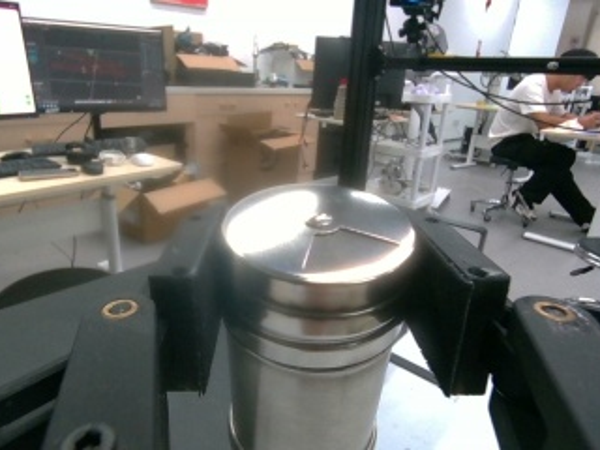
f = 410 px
Guess how far the shiny steel canister at [312, 310] is from the lens.
1) 0.11 m 2) 0.17 m 3) 0.07 m 4) 0.26 m
3) 0.07 m
I need the depth offset of the person at [540, 141] relative to the spot at [70, 126], please.
1) 1.26 m 2) 0.30 m 3) 0.48 m 4) 0.78 m
4) 0.78 m
Give me the depth of the spot at [77, 79].
1) 3.08 m 2) 1.47 m
2) 1.47 m
Check which of the spot at [308, 47] and the spot at [563, 135] is farther from the camera.
1) the spot at [308, 47] 2) the spot at [563, 135]
1) the spot at [308, 47]
How far into the scene is the spot at [477, 295], counting from the camera?
1) 0.11 m 2) 0.28 m 3) 0.18 m 4) 0.07 m
4) 0.07 m
